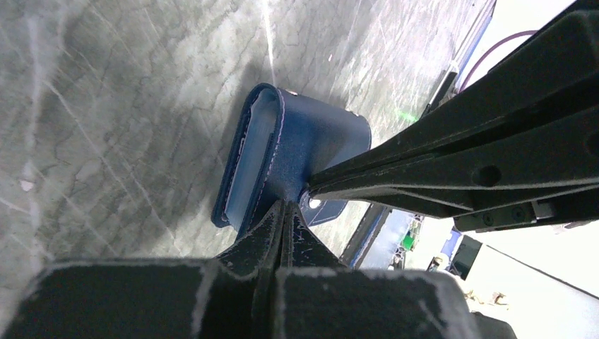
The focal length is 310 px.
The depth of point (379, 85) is 25.4cm.
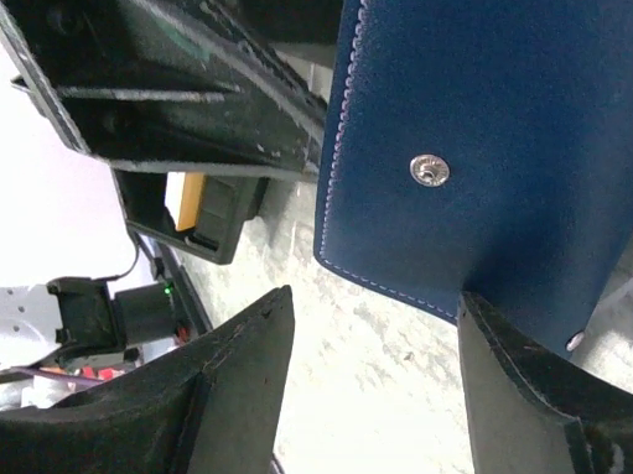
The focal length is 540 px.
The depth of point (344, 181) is 13.6cm.
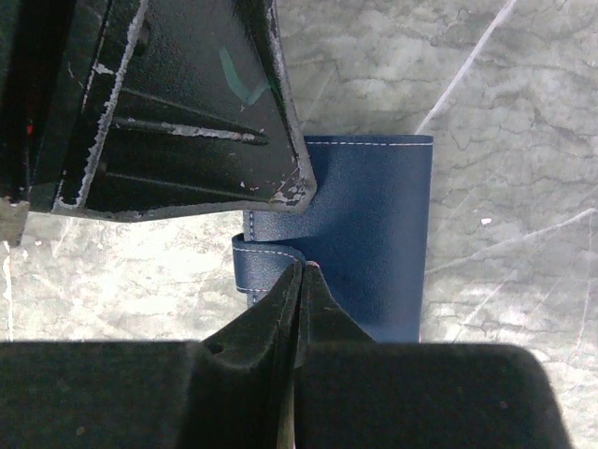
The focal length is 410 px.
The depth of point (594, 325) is 18.6cm.
